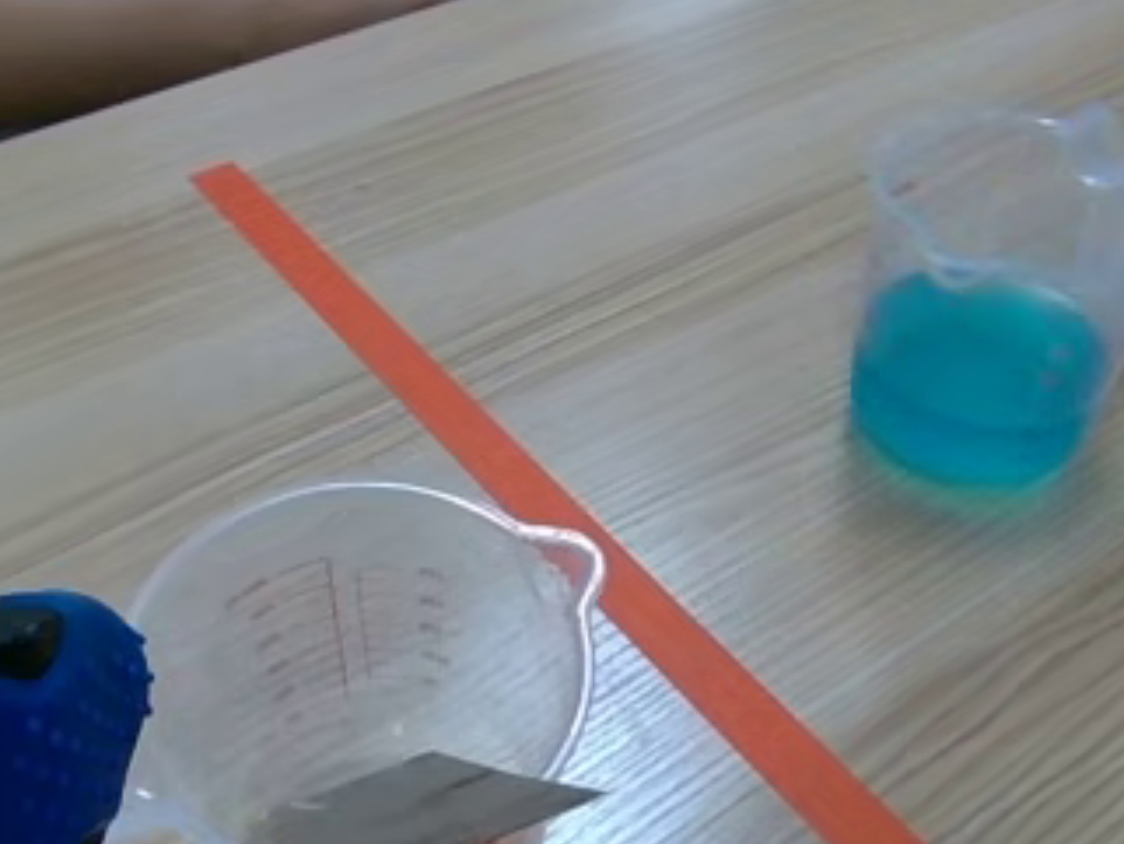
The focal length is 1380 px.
Judging by the image, how wide do you think the liquid is? Tell me briefly.
Answer:
Close to 7.1 cm.
From where this photo was taken, how far away is the liquid? Answer in a sentence.
Answer:
That's 39.6 cm.
